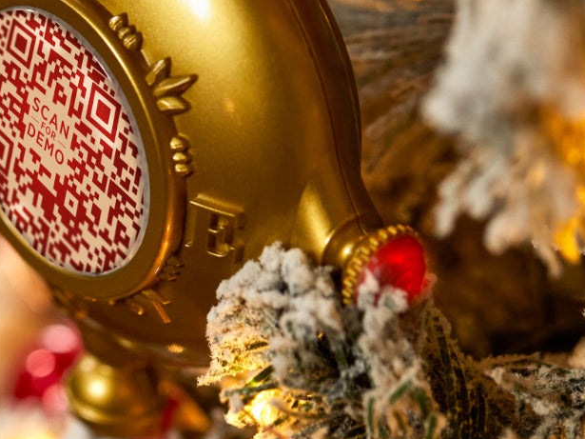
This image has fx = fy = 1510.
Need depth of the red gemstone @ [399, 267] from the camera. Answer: Somewhere near 212 millimetres.
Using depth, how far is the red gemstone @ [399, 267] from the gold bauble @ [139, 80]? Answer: Approximately 46 millimetres.
